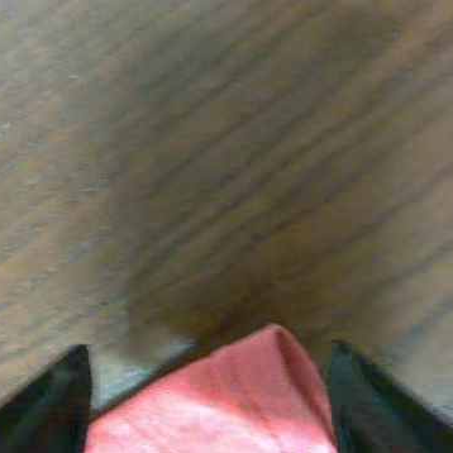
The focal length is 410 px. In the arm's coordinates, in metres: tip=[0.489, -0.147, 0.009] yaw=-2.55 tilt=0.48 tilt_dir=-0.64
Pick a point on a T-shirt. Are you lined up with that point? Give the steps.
T-shirt: pixel (223, 392)
Where the gripper would land: (213, 361)
Offset right in the image ≈ 0.003 m
Offset up in the image ≈ -0.008 m
Image right, in the arm's axes = (cos(yaw), sin(yaw)) = (cos(-2.55), sin(-2.55)) = (-0.830, -0.558)
Image up, in the arm's axes = (-sin(yaw), cos(yaw)) = (0.558, -0.830)
Move = offset right × image right + offset up × image up = 0.003 × (-0.830, -0.558) + (-0.008) × (0.558, -0.830) = (-0.007, 0.005) m
New position = tip + move = (0.489, -0.147) + (-0.007, 0.005) = (0.482, -0.142) m
Distance to move = √((-0.007)² + 0.005²) = 0.009 m
Lined up (within 0.02 m)? 0.009 < 0.02, so yes
